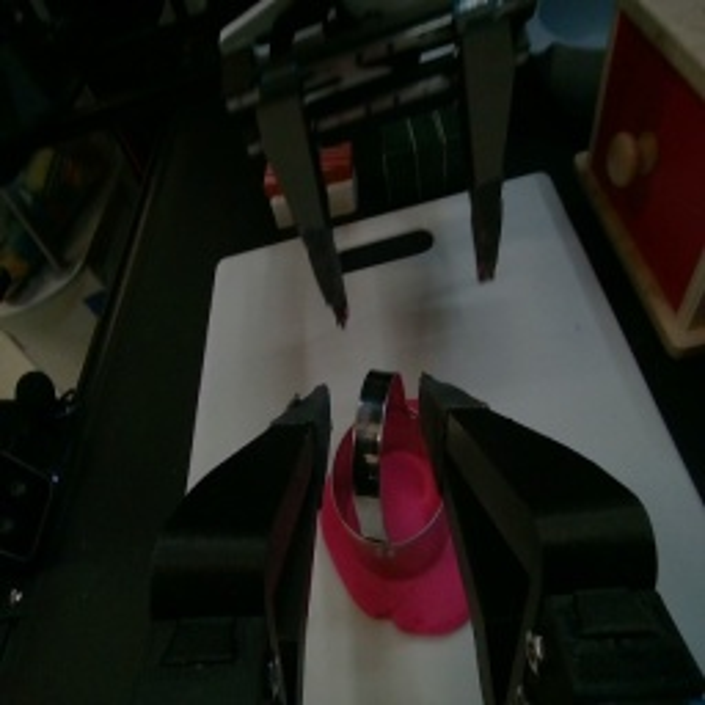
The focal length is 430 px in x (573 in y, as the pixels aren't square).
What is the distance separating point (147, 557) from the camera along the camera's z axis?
25.7cm

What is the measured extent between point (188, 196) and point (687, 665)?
0.46 meters

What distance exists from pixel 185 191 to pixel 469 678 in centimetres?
41.3

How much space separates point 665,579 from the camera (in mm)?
193

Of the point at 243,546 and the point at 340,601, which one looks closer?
the point at 243,546

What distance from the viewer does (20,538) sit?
263 millimetres

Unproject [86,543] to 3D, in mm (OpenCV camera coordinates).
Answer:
(-168, 91, 270)

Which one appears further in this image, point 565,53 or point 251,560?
point 565,53

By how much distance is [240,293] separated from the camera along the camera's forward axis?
1.157 feet

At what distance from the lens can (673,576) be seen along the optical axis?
19.3 centimetres

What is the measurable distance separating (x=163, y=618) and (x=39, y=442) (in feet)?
0.97

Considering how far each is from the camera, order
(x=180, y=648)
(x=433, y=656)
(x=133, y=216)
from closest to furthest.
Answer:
(x=180, y=648) < (x=433, y=656) < (x=133, y=216)

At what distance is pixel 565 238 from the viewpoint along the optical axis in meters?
0.30

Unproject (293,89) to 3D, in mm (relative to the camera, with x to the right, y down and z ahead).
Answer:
(-24, -80, 173)

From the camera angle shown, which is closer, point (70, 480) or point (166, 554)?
point (166, 554)

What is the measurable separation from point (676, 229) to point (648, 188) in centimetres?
2.7

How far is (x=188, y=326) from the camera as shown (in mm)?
349

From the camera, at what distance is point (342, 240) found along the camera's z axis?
35.2 cm

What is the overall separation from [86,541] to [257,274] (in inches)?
7.37

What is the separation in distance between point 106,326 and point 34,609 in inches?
6.71

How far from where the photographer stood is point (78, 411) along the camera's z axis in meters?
0.32

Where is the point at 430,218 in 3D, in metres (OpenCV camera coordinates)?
(0.063, -0.080, 0.344)

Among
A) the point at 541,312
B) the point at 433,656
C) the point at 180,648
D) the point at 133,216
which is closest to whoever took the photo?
the point at 180,648
